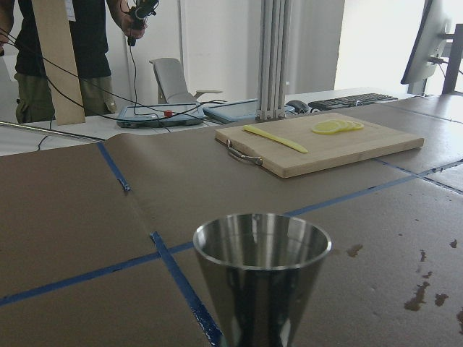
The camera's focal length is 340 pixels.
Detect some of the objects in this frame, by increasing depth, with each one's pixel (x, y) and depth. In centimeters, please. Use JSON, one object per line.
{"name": "wooden cutting board", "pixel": [325, 152], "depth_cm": 55.8}
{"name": "yellow knife", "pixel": [251, 129], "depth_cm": 66.0}
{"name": "yellow lemon slice", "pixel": [330, 126], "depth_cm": 67.2}
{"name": "yellow lemon slice", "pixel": [345, 125], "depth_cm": 67.9}
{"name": "yellow lemon slice", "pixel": [350, 126], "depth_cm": 68.2}
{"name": "wooden plank", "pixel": [54, 34], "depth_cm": 106.0}
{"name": "computer monitor", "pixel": [430, 43], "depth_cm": 116.3}
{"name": "black computer mouse", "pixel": [300, 107], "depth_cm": 133.5}
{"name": "gray office chair", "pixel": [168, 72], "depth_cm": 223.3}

